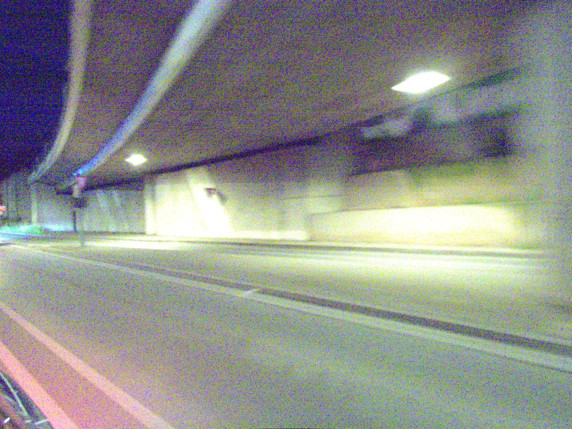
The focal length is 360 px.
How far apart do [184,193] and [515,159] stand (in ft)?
63.3

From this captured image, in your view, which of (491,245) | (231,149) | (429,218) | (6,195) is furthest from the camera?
(6,195)

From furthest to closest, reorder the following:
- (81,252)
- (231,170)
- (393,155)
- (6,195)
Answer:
(6,195)
(231,170)
(393,155)
(81,252)

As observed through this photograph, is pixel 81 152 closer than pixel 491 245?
No

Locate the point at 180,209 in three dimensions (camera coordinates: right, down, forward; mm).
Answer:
(-7246, -354, 24853)

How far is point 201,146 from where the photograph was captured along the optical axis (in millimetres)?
18302

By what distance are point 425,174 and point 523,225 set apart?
4375 millimetres

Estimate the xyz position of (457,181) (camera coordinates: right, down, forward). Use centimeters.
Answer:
(690, -130, 1414)

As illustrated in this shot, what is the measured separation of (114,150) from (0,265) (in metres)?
7.92

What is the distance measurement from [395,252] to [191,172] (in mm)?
15659

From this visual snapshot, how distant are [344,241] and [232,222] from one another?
786cm

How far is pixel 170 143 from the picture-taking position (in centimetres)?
1735

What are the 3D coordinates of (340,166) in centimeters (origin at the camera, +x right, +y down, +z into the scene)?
(275, -235, 1790)

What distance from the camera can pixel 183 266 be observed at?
9.98 meters

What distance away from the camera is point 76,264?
12.3 m

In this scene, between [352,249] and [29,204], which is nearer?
[352,249]

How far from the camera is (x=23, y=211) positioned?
4296cm

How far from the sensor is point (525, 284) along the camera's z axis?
5912mm

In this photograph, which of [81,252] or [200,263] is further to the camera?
[81,252]

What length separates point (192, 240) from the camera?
72.8 feet

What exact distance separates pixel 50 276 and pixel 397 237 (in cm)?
1202

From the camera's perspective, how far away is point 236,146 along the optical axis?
62.3 feet

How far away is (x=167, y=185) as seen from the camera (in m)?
25.8
